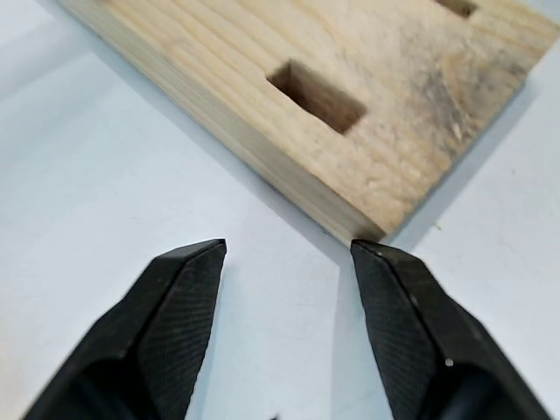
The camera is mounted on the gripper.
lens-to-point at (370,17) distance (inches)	4.4
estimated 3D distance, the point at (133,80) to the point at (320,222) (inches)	5.2
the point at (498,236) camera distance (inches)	4.3
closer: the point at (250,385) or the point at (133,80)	point at (250,385)
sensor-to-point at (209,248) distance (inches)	3.3
